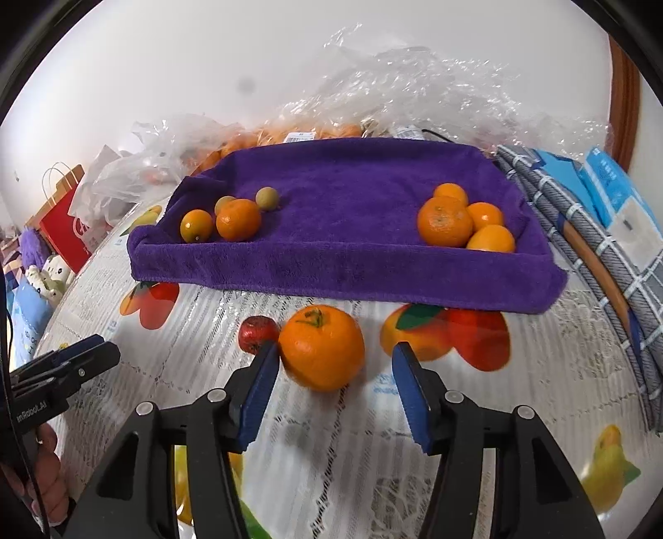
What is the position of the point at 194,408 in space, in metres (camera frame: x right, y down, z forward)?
(-0.044, 0.039, 0.063)

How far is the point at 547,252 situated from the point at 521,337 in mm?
60

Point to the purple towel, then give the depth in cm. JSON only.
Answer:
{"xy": [352, 232], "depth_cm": 20.3}

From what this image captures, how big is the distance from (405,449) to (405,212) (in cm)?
18.3

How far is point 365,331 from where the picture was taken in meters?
0.15

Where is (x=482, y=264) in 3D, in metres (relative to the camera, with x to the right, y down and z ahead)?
(0.084, -0.010, 0.131)

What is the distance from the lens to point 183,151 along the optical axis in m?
0.30

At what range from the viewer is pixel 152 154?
25.0 cm

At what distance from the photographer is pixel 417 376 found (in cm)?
8.1

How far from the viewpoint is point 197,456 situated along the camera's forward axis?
44 millimetres

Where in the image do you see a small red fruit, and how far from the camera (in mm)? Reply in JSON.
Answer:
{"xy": [257, 334], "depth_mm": 131}

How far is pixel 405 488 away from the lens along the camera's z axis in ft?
0.28

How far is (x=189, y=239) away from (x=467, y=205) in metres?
0.24

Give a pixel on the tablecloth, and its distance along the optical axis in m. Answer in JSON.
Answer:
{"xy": [332, 464], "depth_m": 0.099}

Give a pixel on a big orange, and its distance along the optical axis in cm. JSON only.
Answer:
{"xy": [322, 347], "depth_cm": 10.5}

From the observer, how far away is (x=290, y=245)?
0.15m

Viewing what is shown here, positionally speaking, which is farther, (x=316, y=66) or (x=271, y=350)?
(x=316, y=66)

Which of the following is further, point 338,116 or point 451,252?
point 338,116

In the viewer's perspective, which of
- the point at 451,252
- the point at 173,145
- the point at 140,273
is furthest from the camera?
the point at 173,145

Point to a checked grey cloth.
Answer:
(580, 232)

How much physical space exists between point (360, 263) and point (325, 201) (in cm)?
11.8

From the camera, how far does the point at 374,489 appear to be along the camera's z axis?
8.8 centimetres
